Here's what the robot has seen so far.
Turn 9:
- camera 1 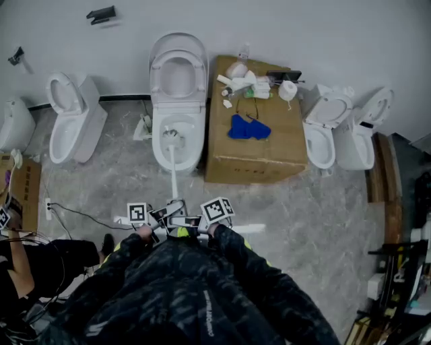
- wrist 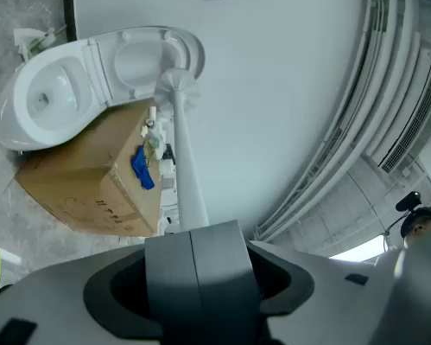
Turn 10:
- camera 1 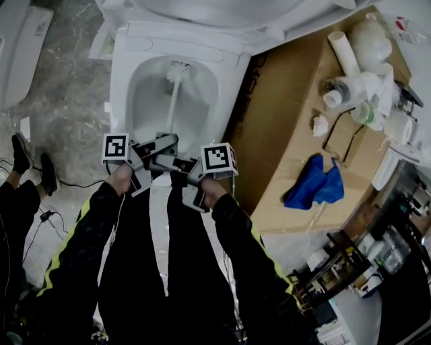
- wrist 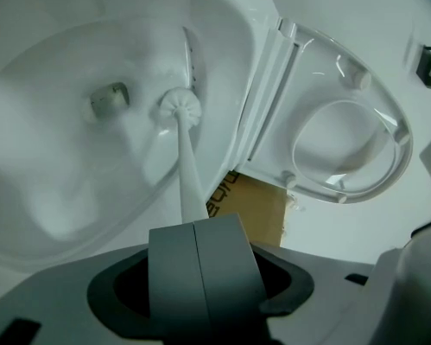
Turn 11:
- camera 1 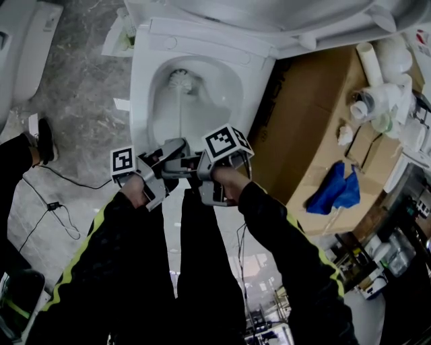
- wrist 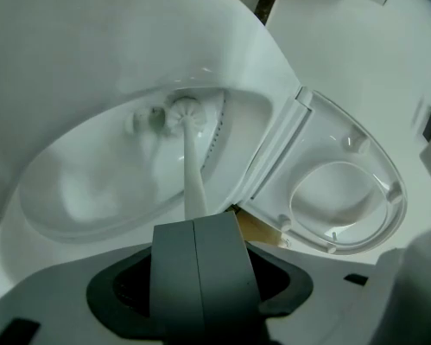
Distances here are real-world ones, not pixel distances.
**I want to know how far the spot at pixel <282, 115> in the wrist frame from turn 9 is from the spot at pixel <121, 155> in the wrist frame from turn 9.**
~1333 millimeters

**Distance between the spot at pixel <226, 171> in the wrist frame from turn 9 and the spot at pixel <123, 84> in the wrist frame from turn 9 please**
~1242 millimeters

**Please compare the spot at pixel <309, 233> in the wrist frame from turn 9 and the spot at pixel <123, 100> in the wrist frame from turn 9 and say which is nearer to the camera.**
The spot at pixel <123, 100> in the wrist frame from turn 9

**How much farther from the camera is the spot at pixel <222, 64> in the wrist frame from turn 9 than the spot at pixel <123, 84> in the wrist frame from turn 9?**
~223 millimeters

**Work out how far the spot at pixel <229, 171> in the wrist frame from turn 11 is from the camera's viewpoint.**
~341 millimeters

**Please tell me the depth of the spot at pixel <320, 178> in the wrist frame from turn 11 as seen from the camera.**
~330 millimeters

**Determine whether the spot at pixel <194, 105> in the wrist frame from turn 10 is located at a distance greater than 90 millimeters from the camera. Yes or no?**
Yes

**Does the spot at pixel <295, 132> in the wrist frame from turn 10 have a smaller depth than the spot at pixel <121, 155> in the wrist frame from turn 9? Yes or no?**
Yes

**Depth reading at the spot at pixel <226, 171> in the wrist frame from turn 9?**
~1508 millimeters

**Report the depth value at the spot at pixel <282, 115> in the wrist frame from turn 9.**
~1155 millimeters

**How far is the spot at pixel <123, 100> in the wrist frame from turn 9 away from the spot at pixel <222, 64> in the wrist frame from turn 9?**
~678 millimeters

